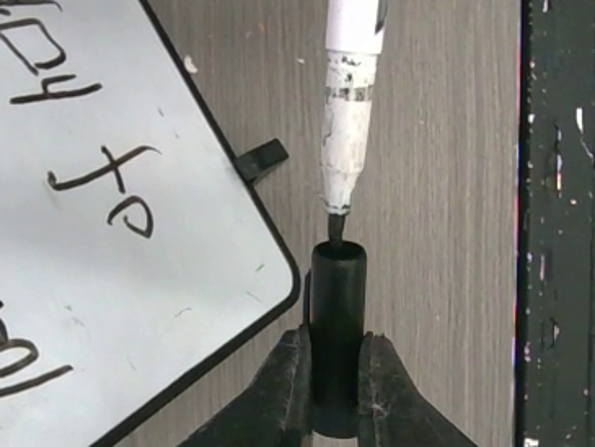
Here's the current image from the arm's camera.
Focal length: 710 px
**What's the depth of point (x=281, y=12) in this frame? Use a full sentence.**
Measured from the camera, point (x=281, y=12) is 41.1 cm away.

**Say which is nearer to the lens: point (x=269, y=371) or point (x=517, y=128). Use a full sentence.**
Between point (x=269, y=371) and point (x=517, y=128), the one closer to the camera is point (x=269, y=371).

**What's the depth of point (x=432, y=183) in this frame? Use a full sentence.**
The distance between the lens and point (x=432, y=183) is 41.3 cm.

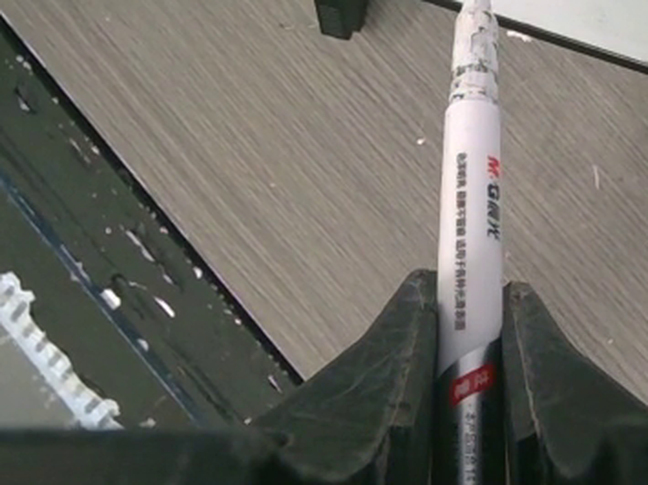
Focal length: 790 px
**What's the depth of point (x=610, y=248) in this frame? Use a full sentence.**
Measured from the camera, point (x=610, y=248) is 30.9 cm away.

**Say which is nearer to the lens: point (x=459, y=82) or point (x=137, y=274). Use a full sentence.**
Between point (x=459, y=82) and point (x=137, y=274), the one closer to the camera is point (x=459, y=82).

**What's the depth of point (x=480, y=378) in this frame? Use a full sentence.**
The distance between the lens and point (x=480, y=378) is 11.0 cm.

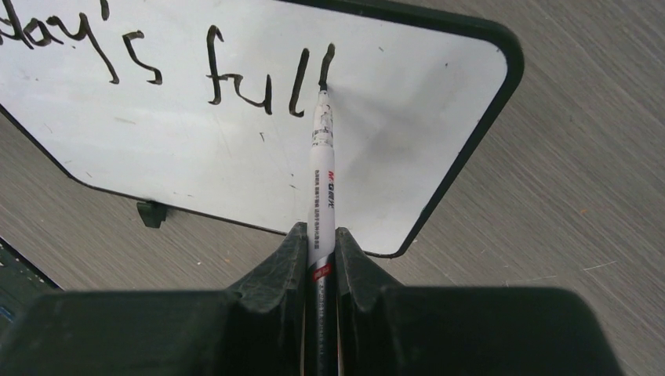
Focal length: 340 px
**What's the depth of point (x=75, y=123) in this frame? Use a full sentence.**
Measured from the camera, point (x=75, y=123) is 22.5 cm away.

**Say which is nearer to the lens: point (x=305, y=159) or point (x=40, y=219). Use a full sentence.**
Between point (x=305, y=159) and point (x=40, y=219), the one closer to the camera is point (x=305, y=159).

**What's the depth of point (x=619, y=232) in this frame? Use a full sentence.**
The distance between the lens and point (x=619, y=232) is 29.8 cm.

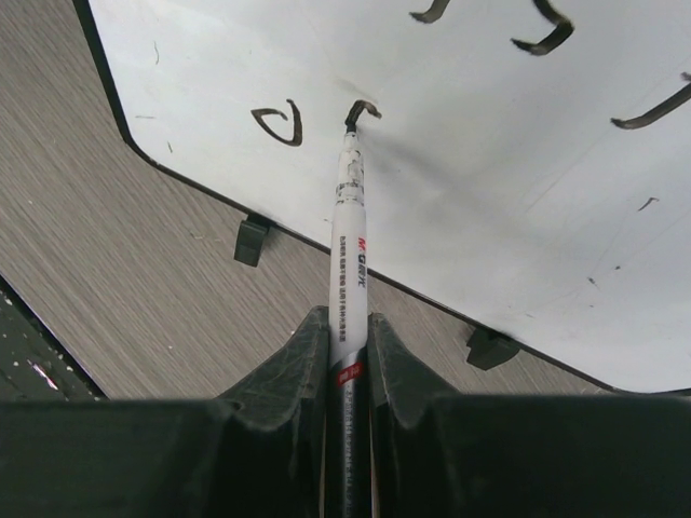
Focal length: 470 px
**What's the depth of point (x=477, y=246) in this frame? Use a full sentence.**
Measured from the camera, point (x=477, y=246) is 18.5 cm away.

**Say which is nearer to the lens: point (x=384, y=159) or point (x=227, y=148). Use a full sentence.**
Between point (x=384, y=159) and point (x=227, y=148), the one closer to the camera is point (x=384, y=159).

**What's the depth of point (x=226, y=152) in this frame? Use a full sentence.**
The distance between the lens and point (x=226, y=152) is 20.2 cm.

